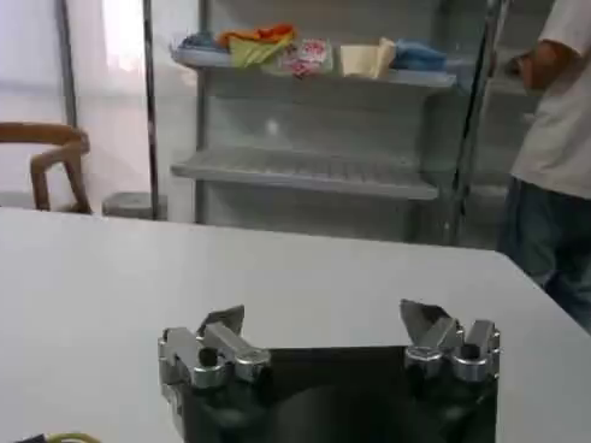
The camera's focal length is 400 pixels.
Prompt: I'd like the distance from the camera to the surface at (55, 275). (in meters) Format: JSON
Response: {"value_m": 0.487}

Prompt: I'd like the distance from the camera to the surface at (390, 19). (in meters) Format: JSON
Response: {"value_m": 1.508}

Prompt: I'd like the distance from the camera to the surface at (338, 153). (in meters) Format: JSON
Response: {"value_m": 1.644}

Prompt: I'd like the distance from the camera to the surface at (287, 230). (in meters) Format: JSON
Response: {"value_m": 1.744}

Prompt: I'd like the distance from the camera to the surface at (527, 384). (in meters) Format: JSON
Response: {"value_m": 0.344}

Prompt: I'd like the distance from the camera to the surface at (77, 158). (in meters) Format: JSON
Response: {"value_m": 1.624}

